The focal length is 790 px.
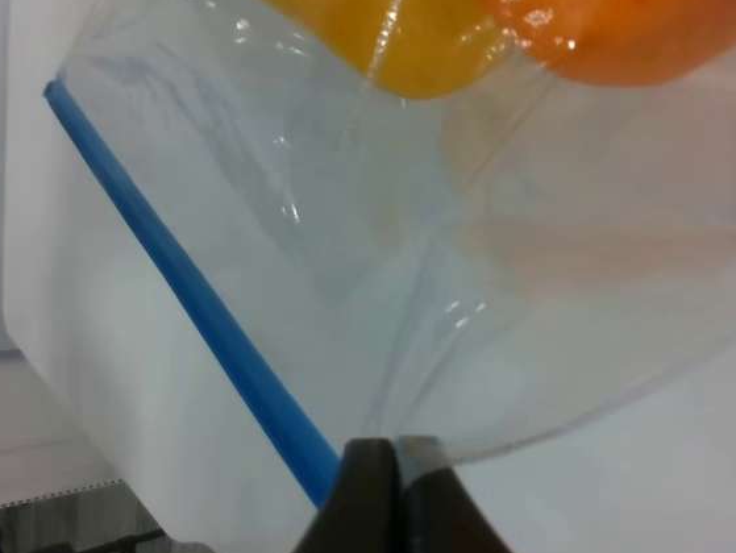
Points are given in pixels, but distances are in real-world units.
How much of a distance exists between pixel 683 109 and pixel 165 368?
1.050ft

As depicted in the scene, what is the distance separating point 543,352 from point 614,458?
0.134ft

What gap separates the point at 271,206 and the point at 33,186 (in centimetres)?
32.4

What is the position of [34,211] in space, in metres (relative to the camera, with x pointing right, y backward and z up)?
(-0.251, -0.603, 0.049)

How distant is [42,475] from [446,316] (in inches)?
35.58

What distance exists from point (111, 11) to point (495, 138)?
12.20 inches

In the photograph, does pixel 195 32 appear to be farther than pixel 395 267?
Yes

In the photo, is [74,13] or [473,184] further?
[74,13]

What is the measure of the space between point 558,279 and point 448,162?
6.0 centimetres

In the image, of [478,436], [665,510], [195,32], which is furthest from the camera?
[195,32]

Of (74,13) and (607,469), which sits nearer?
(607,469)

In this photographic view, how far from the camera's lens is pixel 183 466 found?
434 millimetres

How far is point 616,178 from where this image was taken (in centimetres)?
22.7

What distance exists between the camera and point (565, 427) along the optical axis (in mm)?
243

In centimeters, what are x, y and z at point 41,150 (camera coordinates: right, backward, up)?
(-23.7, -58.3, 9.1)

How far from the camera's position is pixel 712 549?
202 mm

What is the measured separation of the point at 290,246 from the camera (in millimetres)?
348

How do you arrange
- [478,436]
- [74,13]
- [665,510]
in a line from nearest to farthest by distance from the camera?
[665,510] → [478,436] → [74,13]

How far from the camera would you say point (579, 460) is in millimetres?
231

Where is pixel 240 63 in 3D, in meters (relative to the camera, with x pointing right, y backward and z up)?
(-0.060, -0.373, 0.099)

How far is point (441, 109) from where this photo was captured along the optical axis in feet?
0.910

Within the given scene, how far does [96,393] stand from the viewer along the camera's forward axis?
52.4cm

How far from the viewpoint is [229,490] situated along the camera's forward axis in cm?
39.4
